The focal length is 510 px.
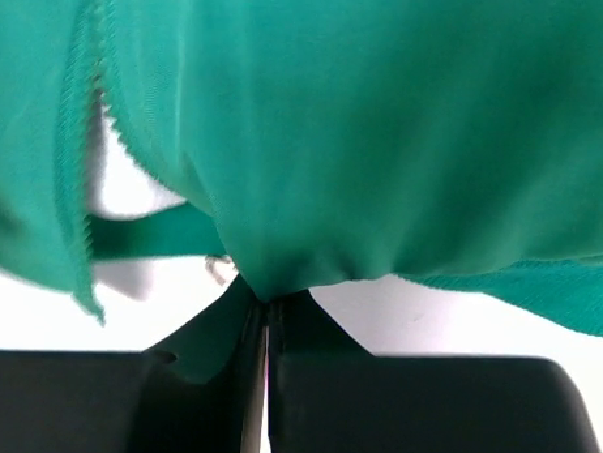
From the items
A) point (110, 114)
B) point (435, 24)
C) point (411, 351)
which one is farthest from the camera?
point (411, 351)

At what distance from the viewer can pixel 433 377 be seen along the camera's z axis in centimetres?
3.3

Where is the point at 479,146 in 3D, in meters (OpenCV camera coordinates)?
(0.035, -0.016, 0.099)

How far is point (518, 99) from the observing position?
0.095 m

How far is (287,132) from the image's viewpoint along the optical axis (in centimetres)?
9.9

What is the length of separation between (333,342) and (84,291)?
0.102m

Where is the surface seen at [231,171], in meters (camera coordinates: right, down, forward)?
(-0.014, -0.011, 0.103)

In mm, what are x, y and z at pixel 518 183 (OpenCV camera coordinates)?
(43, -9, 102)

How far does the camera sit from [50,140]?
0.417ft

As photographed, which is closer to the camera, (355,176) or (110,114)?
(355,176)

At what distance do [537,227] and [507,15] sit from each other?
4.4 centimetres

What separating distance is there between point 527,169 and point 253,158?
0.054 m

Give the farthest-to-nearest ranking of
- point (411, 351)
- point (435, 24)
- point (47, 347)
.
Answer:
point (47, 347) > point (411, 351) > point (435, 24)

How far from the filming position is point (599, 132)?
9.5 centimetres

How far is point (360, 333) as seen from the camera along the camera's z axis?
179 millimetres

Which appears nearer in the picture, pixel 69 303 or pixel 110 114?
pixel 110 114

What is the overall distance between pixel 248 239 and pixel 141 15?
5.1 centimetres

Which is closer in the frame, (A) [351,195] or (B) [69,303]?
(A) [351,195]

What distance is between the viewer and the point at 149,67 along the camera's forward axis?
0.348 feet

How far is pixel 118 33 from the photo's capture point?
0.109 meters

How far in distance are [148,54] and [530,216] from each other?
8.6cm

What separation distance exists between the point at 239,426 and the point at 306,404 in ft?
0.112

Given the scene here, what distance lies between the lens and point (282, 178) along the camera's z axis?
0.103 m
